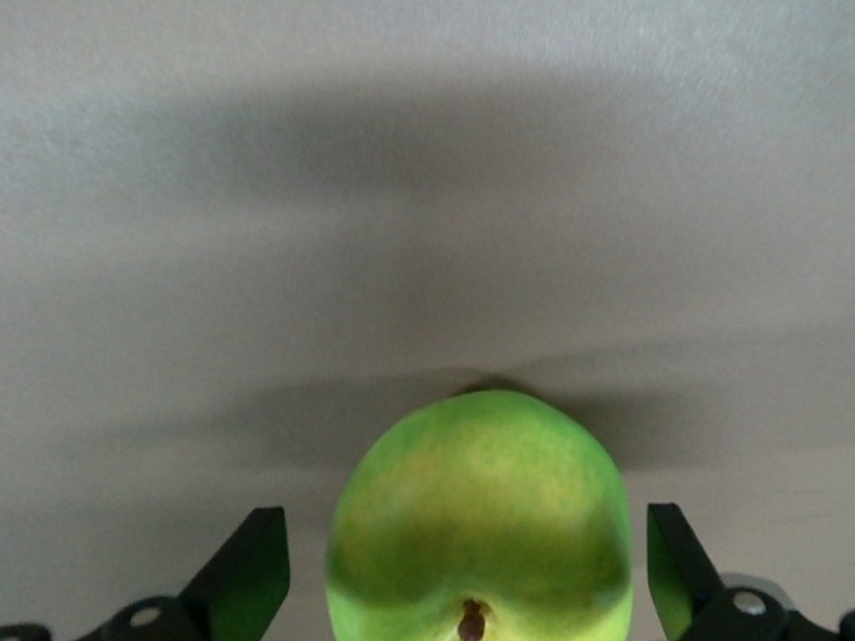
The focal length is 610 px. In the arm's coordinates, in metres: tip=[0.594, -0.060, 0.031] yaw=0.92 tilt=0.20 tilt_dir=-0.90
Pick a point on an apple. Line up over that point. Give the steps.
Apple: pixel (478, 553)
Going straight down, the gripper lands at: (467, 516)
Offset right in the picture ≈ 0.006 m
Offset up in the picture ≈ 0.012 m (measured in the arm's xy plane; from this camera angle, the point appears below the landing spot)
Picture right, in the arm's axes = (cos(yaw), sin(yaw)) = (cos(0.92), sin(0.92)) = (0.606, 0.796)
Picture up, in the arm's axes = (-sin(yaw), cos(yaw)) = (-0.796, 0.606)
Move = offset right · picture right + offset up · picture up = 0.006 · (0.606, 0.796) + 0.012 · (-0.796, 0.606) = (-0.006, 0.012) m
Goal = tip + move = (0.594, -0.060) + (-0.006, 0.012) = (0.588, -0.048) m
Length of the move = √((-0.006)² + 0.012²) = 0.013 m
Lined up already (within 0.02 m)? 0.013 < 0.02, so yes
